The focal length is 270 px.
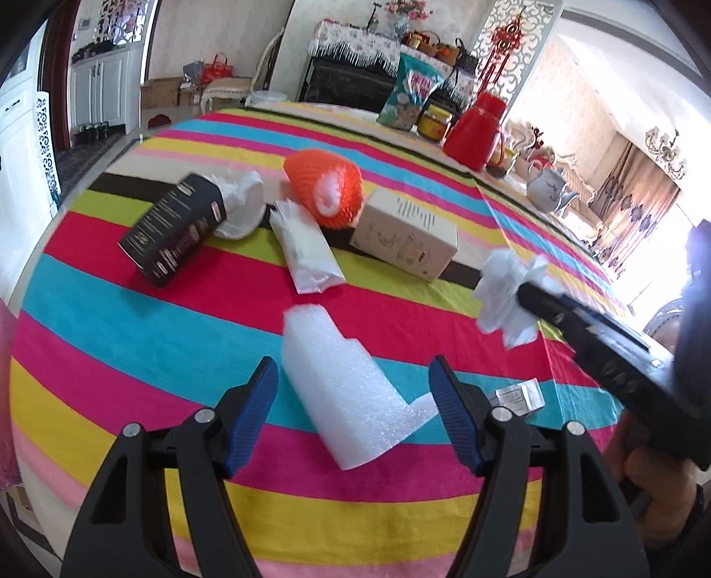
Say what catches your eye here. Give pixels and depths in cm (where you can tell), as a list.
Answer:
- orange foam net (327, 187)
- black box (173, 229): 15.9 cm
- white packet (307, 249): 22.0 cm
- beige carton (405, 234): 25.2 cm
- small silver sachet (520, 398): 19.7 cm

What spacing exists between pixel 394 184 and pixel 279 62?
241.7 centimetres

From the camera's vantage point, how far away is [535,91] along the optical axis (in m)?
2.219

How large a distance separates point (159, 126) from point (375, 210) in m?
3.094

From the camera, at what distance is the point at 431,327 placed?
9.53 inches

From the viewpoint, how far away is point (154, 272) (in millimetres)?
158

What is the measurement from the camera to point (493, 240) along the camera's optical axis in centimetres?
40.5

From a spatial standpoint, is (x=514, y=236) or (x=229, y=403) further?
(x=514, y=236)

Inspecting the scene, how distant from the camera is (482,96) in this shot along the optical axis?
0.547 m

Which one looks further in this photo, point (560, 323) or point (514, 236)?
point (514, 236)

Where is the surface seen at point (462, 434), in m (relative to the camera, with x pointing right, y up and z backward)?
(0.036, -0.047, -0.077)

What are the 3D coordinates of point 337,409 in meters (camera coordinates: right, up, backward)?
(-0.008, -0.054, -0.120)

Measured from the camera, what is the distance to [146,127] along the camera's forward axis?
1836 mm

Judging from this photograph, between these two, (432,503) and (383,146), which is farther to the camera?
(383,146)

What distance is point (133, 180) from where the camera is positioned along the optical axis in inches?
9.51

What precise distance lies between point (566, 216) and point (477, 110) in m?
3.782

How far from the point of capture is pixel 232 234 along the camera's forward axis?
0.224 m
